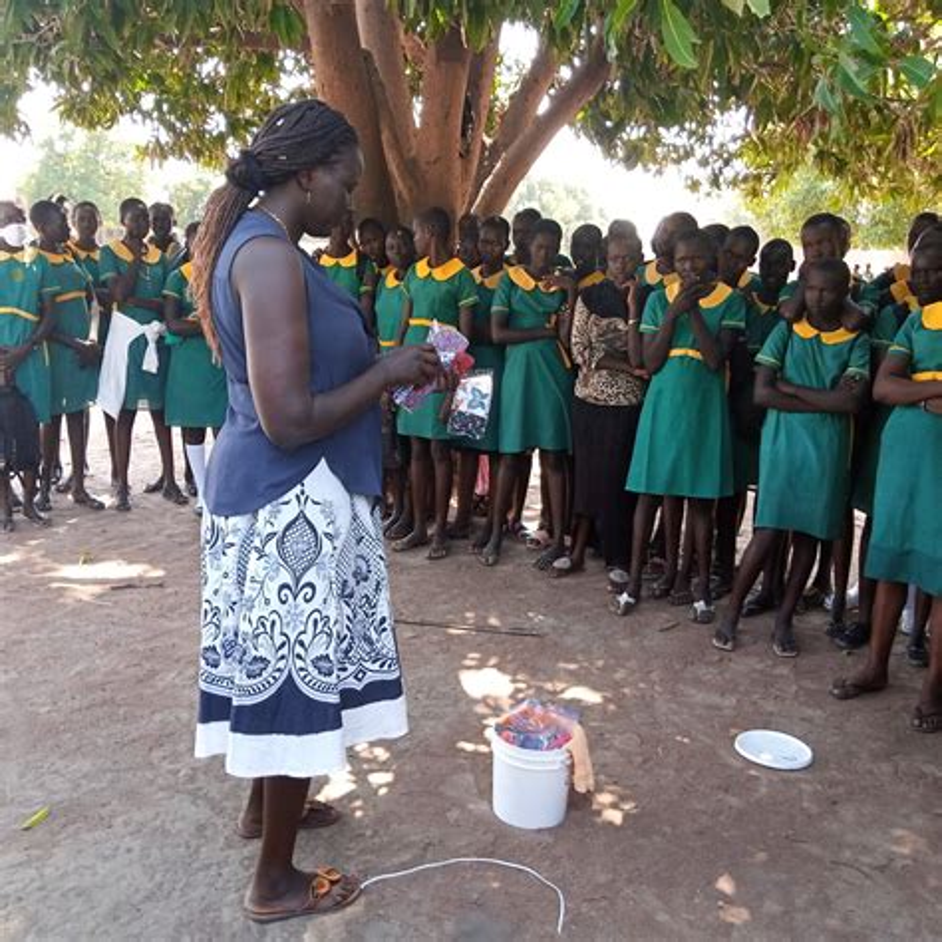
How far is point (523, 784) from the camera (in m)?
2.834
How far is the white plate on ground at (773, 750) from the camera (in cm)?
334.4
